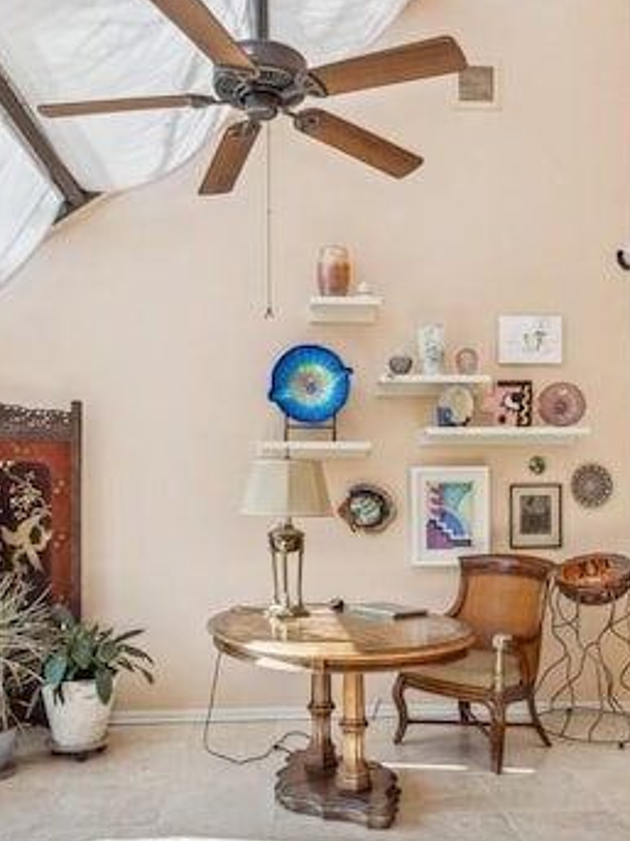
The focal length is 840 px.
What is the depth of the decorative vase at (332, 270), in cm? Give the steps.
Opposite edges: (334, 245), (334, 297)
Real span ~ 29.2 cm
Span in the image = 297 - 245 = 52 px
Depth = focal length * real span / span in the image = 840 * 29.2 / 52 = 471.7 cm
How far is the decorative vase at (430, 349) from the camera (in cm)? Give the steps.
Opposite edges: (430, 323), (430, 376)
Real span ~ 29.5 cm
Span in the image = 376 - 323 = 53 px
Depth = focal length * real span / span in the image = 840 * 29.5 / 53 = 467.5 cm
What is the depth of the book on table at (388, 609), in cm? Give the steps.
Opposite edges: (348, 604), (427, 615)
Real span ~ 37.0 cm
Span in the image = sqrt((427 - 348)**2 + (615 - 604)**2) = 80 px
Depth = focal length * real span / span in the image = 840 * 37.0 / 80 = 388.5 cm
